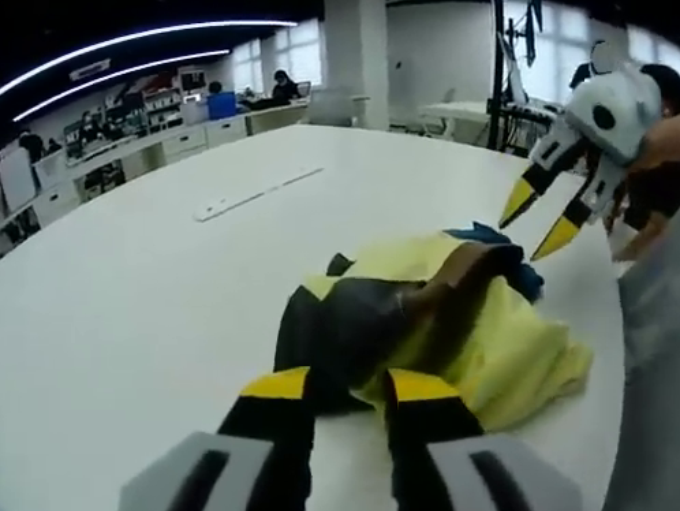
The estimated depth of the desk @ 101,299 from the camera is 278 millimeters.
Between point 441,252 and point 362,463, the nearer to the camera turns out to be point 362,463.
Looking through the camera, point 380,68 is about 3783 millimeters away.
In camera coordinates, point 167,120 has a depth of 4349 millimeters.
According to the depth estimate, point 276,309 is 263 millimeters from the camera.
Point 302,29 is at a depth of 4331 millimeters.
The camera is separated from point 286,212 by 433 millimeters.
